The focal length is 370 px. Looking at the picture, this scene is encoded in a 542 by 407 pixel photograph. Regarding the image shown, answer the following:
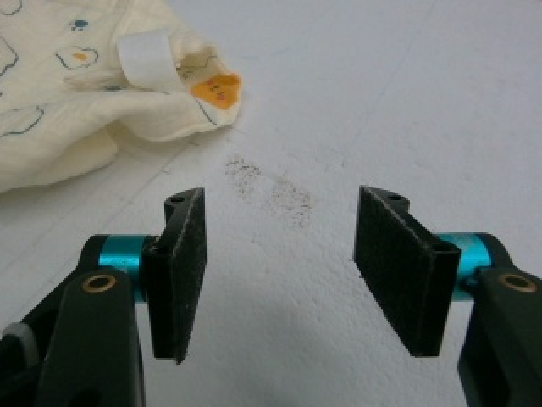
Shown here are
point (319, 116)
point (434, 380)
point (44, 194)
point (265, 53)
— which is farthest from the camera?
point (265, 53)

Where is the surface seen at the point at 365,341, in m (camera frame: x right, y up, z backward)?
(0.034, -0.051, -0.138)

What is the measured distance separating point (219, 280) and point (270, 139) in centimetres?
8.7

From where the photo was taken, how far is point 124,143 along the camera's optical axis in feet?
0.636

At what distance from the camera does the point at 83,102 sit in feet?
0.521

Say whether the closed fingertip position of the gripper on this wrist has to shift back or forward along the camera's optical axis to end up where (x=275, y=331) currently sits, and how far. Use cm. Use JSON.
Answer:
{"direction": "forward", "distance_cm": 2.5}

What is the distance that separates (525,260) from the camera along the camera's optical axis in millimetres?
164

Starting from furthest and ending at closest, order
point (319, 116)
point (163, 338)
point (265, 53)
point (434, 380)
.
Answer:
point (265, 53) > point (319, 116) > point (434, 380) > point (163, 338)

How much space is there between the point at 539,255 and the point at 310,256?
99 mm

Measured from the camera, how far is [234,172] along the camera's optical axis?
7.29 inches

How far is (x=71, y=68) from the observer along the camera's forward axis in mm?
218

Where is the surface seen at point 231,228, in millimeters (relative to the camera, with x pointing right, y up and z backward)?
(-18, -11, -164)

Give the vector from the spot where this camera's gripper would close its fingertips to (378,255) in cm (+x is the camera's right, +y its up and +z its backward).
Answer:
(2.6, -0.4, 2.0)

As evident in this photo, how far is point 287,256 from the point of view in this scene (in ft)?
0.516

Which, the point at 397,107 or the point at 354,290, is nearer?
the point at 354,290

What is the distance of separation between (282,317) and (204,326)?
0.097ft

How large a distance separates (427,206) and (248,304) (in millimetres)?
98

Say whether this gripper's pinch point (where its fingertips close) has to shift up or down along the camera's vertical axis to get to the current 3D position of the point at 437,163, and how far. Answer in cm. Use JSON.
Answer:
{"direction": "up", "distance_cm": 2.9}

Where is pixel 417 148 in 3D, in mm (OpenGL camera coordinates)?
(78, 30, -203)

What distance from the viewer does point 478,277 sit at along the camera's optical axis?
72mm

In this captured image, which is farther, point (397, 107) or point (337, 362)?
point (397, 107)

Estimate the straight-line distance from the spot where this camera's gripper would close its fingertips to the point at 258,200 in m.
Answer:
0.063

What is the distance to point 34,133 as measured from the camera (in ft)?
0.489

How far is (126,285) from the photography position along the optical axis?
0.064 meters

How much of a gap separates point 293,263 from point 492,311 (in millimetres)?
96

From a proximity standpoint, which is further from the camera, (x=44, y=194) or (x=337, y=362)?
(x=44, y=194)

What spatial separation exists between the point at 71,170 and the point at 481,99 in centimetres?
23.7
